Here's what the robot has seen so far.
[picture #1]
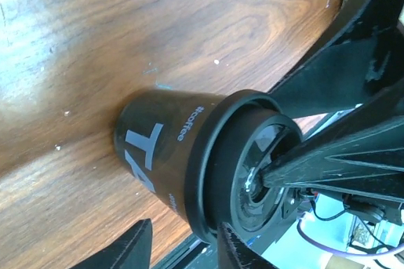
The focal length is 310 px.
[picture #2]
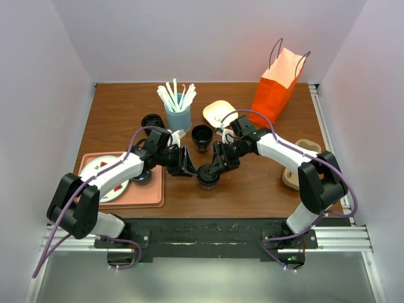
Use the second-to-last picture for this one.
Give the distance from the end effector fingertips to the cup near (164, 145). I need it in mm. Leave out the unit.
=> 45
